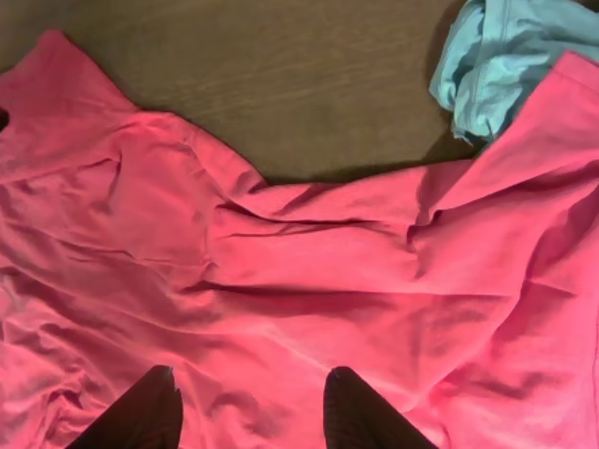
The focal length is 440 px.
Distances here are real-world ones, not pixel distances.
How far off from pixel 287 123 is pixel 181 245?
14.5 cm

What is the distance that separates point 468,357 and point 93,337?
341mm

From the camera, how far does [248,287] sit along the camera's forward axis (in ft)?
1.267

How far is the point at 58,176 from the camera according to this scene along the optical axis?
422 millimetres

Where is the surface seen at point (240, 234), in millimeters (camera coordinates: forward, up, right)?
(382, -9, -53)

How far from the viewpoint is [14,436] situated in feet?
1.417

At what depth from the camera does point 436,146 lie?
0.348 metres

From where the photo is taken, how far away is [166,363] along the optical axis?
1.333 ft

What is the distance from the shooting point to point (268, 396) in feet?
1.282

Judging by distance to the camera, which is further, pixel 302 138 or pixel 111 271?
pixel 111 271

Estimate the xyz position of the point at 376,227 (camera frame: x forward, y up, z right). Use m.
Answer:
(0.355, -0.003, 0.060)

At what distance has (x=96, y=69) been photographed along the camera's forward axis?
404mm

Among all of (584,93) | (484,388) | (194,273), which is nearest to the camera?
(584,93)

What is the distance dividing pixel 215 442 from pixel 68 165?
1.001 feet

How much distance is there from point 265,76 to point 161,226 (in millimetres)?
165

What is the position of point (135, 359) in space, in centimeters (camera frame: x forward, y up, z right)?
(41.3, -13.2, -16.0)

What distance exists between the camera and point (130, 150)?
40.0 centimetres

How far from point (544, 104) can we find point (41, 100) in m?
0.436

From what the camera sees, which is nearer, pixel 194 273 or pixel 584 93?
pixel 584 93

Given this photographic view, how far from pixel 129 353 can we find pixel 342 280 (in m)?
0.224

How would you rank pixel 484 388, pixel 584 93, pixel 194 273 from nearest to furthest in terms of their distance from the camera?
pixel 584 93, pixel 484 388, pixel 194 273

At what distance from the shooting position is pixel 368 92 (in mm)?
355

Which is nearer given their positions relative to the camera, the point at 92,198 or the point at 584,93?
the point at 584,93
